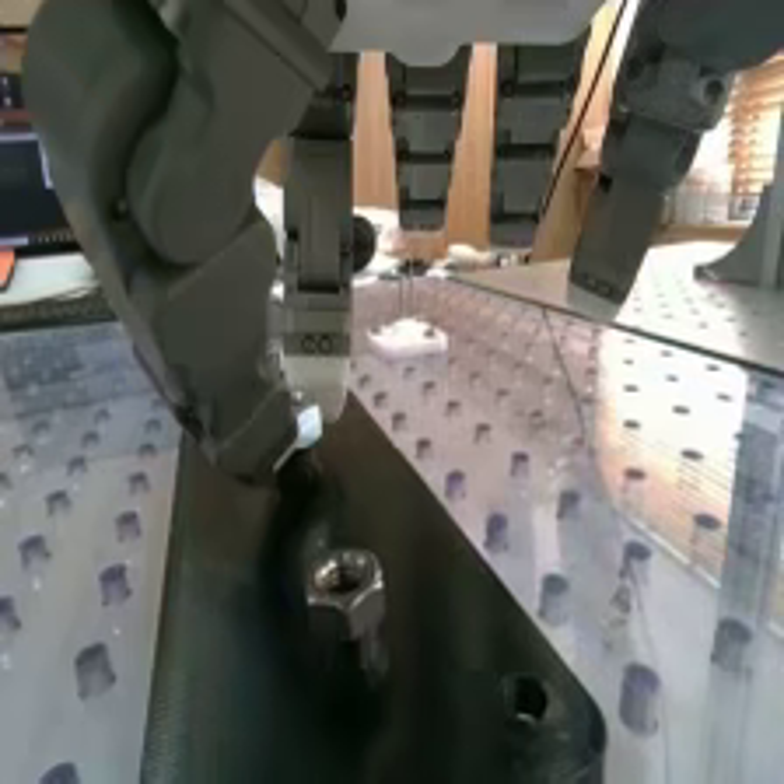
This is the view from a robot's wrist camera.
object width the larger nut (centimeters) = 1.2
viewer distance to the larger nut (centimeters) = 8.6
